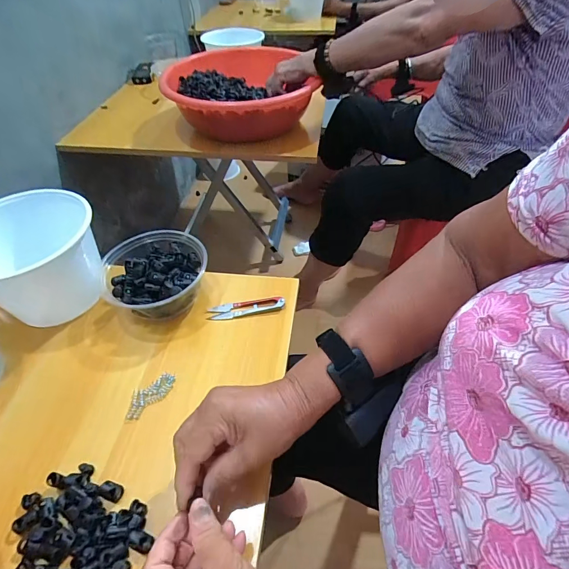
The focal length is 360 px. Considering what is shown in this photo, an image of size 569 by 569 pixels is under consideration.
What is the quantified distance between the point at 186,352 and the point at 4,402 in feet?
0.655

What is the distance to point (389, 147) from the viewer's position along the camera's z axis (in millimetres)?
1082

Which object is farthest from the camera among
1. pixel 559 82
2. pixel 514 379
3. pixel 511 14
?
pixel 559 82

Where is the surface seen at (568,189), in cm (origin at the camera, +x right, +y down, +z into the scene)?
(17.0, -5.7, 21.8)

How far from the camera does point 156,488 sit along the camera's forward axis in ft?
1.129

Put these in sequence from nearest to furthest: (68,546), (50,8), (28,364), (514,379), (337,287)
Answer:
(514,379) < (68,546) < (28,364) < (50,8) < (337,287)

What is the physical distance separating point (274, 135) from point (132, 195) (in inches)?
22.51

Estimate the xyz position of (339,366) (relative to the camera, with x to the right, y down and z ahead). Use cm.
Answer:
(4.9, 7.4, 32.6)

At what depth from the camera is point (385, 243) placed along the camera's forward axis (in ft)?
4.349

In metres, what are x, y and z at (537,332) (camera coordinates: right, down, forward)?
(0.135, 0.026, 0.194)

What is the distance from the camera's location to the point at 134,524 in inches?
12.52

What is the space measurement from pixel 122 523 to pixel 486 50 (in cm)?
93.9

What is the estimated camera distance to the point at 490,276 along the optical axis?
0.302m

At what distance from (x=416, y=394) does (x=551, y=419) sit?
0.485 ft

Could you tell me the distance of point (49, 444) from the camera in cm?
37.6

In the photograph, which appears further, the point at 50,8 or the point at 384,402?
the point at 50,8

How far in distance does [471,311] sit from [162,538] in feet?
0.934

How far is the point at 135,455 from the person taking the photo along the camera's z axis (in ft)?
1.195

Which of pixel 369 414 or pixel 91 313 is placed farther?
pixel 91 313

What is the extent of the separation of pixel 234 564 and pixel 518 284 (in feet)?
0.885

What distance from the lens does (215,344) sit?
0.452 m

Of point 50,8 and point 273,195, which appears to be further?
point 273,195

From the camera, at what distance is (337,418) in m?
0.337
